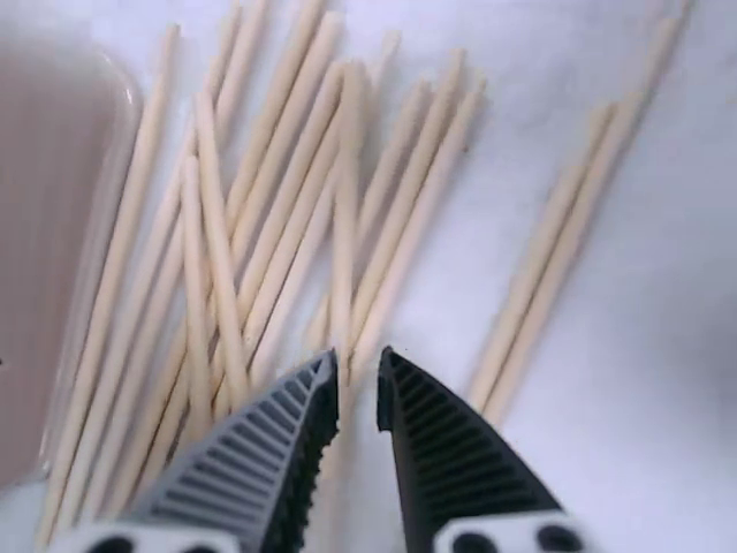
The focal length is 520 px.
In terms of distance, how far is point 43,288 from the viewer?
14.7 centimetres

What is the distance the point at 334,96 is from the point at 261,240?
0.046 m

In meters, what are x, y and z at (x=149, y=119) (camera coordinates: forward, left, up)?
(0.151, 0.064, 0.046)

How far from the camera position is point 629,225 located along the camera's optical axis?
0.137 m

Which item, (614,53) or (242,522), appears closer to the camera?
(242,522)

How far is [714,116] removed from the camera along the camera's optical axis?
0.131m

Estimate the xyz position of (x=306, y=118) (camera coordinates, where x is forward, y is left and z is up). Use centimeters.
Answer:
(14.9, 1.8, 4.6)

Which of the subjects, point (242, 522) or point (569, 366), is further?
point (569, 366)

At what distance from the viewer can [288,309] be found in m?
0.156

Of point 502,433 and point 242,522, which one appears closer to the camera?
point 242,522

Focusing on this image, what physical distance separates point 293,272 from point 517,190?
0.222 ft

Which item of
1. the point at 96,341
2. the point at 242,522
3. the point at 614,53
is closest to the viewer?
the point at 242,522

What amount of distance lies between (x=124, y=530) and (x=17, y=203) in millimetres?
92

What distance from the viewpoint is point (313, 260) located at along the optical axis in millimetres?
154

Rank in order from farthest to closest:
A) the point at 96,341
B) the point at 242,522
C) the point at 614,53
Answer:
the point at 96,341
the point at 614,53
the point at 242,522

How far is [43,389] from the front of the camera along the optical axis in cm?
16.2

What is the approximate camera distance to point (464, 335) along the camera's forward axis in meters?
0.149

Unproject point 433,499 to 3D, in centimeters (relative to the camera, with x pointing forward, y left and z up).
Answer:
(8.4, -1.0, -3.6)

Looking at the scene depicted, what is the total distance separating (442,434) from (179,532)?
4.8cm

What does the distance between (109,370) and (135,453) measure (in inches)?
1.12

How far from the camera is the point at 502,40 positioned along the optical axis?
0.451 feet

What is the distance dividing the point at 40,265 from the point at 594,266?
0.493 ft

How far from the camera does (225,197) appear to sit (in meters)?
0.155
